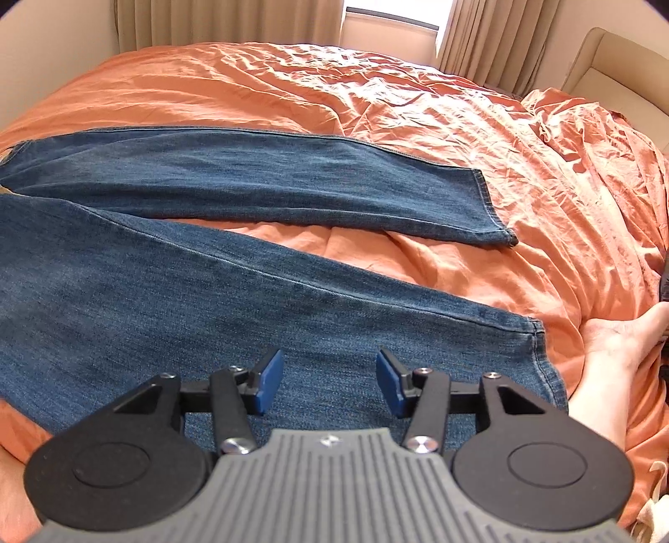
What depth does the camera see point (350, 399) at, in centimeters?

approximately 20.3 cm

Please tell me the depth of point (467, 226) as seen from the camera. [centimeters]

approximately 35.0 cm

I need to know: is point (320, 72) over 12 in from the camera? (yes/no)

yes

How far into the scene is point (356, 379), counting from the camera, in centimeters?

approximately 21.3 cm

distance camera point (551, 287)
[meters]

approximately 0.313 m

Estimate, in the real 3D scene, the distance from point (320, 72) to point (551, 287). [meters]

approximately 0.730 m

